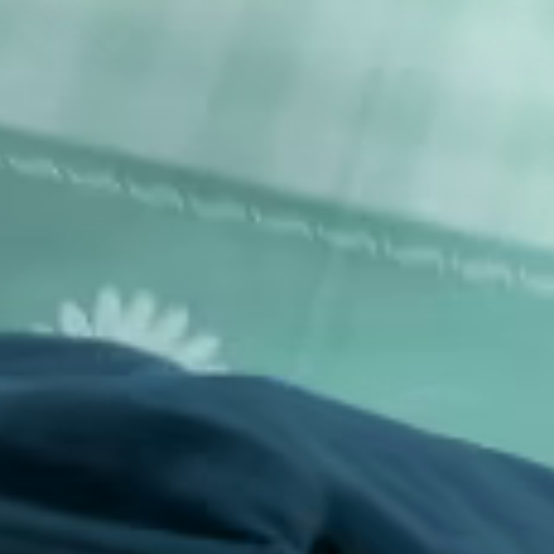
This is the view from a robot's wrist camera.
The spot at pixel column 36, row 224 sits 59.9 centimetres from the camera.
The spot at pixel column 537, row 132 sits 57.8 centimetres from the camera.
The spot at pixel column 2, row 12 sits 63.7 centimetres from the camera.
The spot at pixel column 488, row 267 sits 55.9 centimetres from the camera.
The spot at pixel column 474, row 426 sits 54.0 centimetres from the camera.
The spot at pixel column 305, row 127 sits 59.4 centimetres from the camera.
